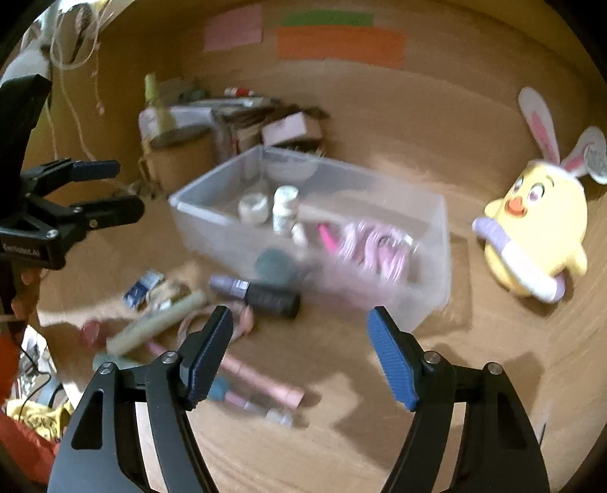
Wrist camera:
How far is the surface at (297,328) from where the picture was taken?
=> About 19.9 cm from the camera.
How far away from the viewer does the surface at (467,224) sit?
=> The depth is 32.2 cm.
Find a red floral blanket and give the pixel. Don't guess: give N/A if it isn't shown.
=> N/A
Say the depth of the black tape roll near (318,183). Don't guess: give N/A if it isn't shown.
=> N/A
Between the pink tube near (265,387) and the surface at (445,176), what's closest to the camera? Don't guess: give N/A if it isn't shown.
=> The pink tube near (265,387), I think.
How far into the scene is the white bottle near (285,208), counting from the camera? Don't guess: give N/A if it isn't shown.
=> It's about 25.5 cm away.
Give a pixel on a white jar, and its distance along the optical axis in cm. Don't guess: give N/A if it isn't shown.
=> (252,206), 29.7 cm
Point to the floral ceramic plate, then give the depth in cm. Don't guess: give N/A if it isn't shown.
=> N/A
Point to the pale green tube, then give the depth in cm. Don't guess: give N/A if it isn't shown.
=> (158,322), 17.4 cm
